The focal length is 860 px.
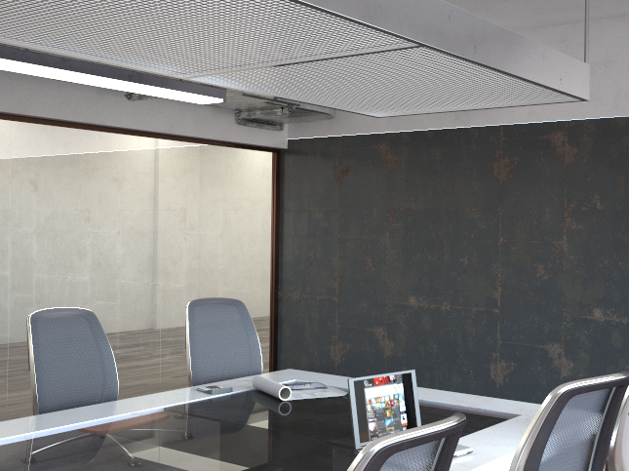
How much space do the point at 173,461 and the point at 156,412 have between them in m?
0.86

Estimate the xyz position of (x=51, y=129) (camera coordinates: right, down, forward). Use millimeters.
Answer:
(-2133, -862, 7069)

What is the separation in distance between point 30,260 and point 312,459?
4.46 m

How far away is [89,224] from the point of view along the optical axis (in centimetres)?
737

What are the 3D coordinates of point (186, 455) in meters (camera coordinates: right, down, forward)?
(-0.47, 0.81, 3.18)

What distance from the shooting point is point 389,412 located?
3322mm

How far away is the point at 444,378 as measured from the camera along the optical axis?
7.98 metres

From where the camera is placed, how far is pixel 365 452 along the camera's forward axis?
179 cm

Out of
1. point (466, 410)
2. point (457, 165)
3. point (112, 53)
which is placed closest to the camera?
point (112, 53)

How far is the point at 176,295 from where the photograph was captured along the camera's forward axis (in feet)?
26.8

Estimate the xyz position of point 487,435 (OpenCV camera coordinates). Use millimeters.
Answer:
(707, 818, 3524)

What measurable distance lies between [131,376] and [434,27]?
209 inches

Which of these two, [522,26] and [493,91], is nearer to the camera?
[493,91]

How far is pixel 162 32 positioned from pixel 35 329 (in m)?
1.74

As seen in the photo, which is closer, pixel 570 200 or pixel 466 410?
pixel 466 410

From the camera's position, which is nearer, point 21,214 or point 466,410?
point 466,410

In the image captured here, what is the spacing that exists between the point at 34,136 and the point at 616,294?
4858mm

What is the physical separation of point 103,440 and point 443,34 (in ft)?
6.79

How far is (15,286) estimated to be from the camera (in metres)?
6.84

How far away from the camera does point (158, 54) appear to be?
3671mm

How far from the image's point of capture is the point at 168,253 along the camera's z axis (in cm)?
807

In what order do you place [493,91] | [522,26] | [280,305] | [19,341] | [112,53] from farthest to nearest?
[280,305] → [522,26] → [19,341] → [493,91] → [112,53]

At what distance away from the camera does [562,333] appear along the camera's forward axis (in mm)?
7264
